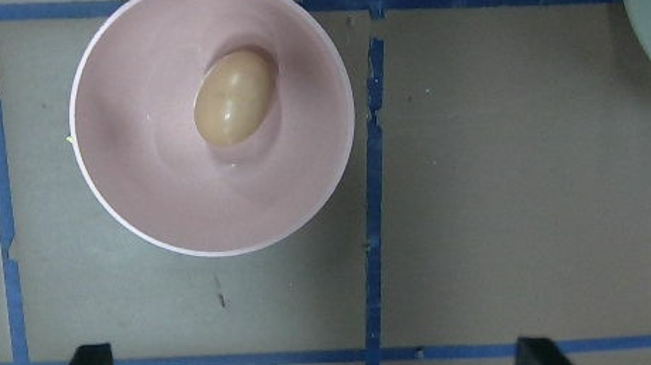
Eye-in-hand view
which is bigger, the pink bowl near (x=190, y=195) or the tan oval egg, in real life?
the pink bowl
Looking through the camera, how would the pink bowl near (x=190, y=195) have to move, left/right, up/down and forward/back, to end up at the tan oval egg near (x=234, y=99)?
2.7 cm to the right, 5.7 cm up and 1.6 cm back
